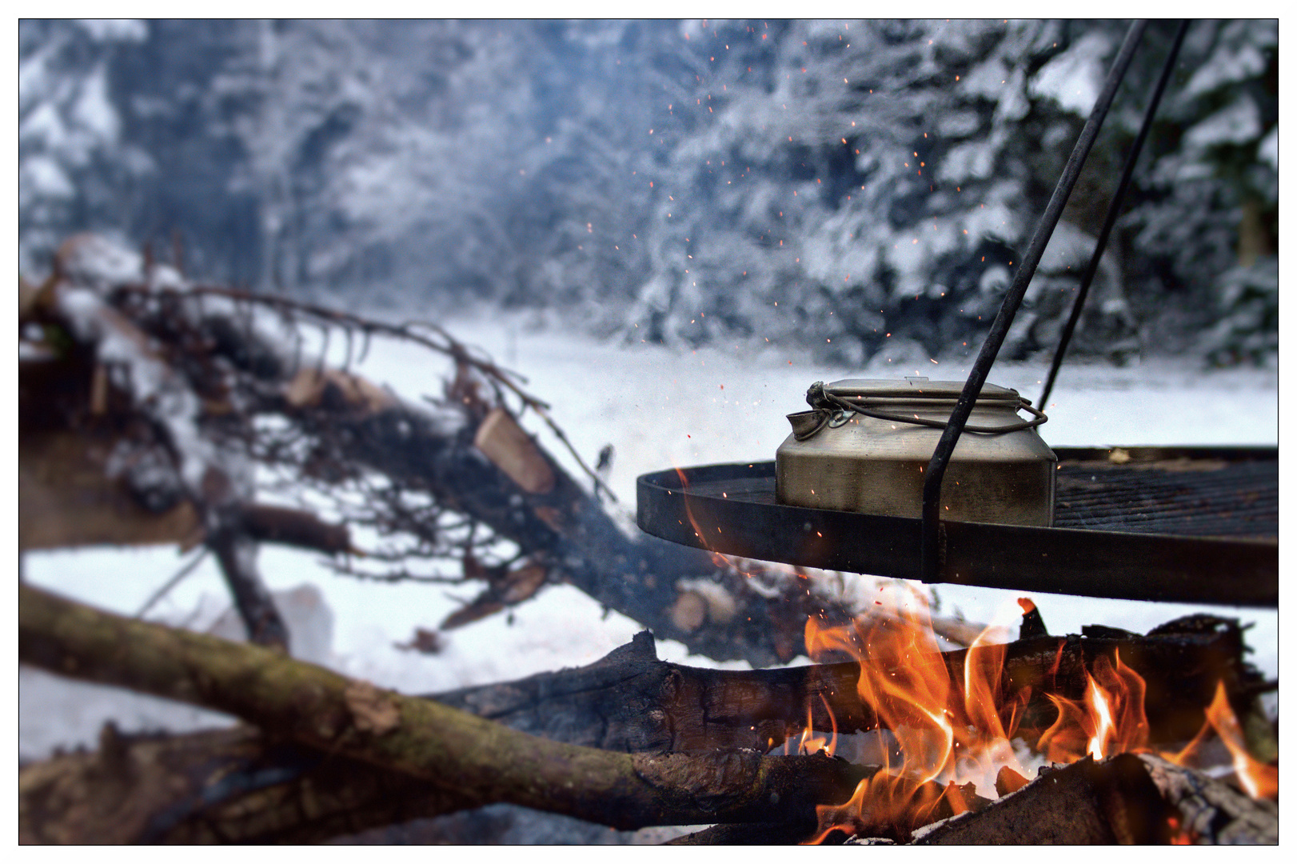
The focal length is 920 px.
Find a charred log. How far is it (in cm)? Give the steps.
Pixel: (427, 730)
Edges: (18, 638), (842, 801)
Size in the image = √((842 - 18)² + (801 - 638)²) = 840 px
Actual size ≈ 62.4 cm
Distance = focal length × actual size / size in the image = 920 × 62.4 / 840 = 68.3 cm
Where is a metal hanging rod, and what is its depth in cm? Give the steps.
Pixel: (1013, 305)
Edges: (923, 578), (1138, 21)
Size in the image = √((1138 - 923)² + (578 - 21)²) = 597 px
Actual size ≈ 32.6 cm
Distance = focal length × actual size / size in the image = 920 × 32.6 / 597 = 50.2 cm
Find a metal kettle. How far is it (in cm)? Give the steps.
Pixel: (900, 446)
Edges: (784, 442), (1056, 463)
Size in the image = √((1056 - 784)² + (463 - 442)²) = 273 px
Actual size ≈ 16.8 cm
Distance = focal length × actual size / size in the image = 920 × 16.8 / 273 = 56.6 cm
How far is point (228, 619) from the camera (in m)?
0.781
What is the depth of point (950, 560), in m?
0.486
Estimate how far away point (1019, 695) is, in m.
0.685
